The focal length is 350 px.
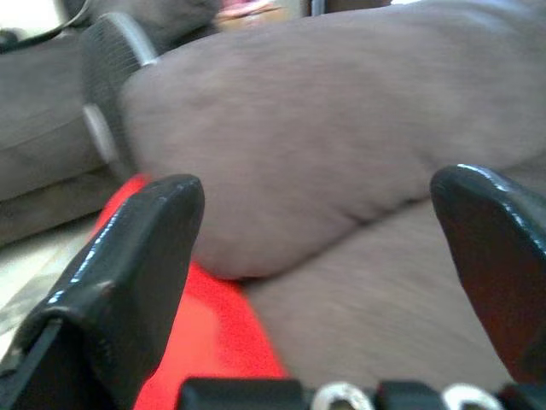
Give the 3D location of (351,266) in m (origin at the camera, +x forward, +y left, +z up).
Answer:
(0.302, -0.070, -0.058)

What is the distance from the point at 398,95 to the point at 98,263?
32.9 centimetres

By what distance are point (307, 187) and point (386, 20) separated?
0.752 feet

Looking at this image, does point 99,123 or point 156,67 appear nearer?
point 156,67

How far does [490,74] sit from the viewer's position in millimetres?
368

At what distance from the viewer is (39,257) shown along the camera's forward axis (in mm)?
915

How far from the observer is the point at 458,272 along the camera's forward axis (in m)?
0.091

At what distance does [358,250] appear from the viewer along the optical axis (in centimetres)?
31.3

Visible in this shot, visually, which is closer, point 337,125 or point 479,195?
point 479,195

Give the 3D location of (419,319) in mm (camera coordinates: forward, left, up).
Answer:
(255, -110, -89)

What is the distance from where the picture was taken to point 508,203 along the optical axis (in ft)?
0.231

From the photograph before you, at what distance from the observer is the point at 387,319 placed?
26.1 centimetres

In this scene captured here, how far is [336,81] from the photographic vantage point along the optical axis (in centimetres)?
32.0

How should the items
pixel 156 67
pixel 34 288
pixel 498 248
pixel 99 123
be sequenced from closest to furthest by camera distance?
pixel 498 248 < pixel 156 67 < pixel 99 123 < pixel 34 288

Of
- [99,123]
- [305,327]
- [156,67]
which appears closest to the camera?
[305,327]

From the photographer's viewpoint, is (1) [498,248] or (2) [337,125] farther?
(2) [337,125]

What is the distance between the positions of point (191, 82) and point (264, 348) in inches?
9.30

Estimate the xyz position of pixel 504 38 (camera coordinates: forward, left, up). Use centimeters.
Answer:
(39.4, -26.6, 18.6)

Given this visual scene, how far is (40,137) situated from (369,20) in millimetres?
702

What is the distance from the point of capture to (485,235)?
0.253 feet

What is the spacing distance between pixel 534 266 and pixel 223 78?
29.3 cm

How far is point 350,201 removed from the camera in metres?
0.309
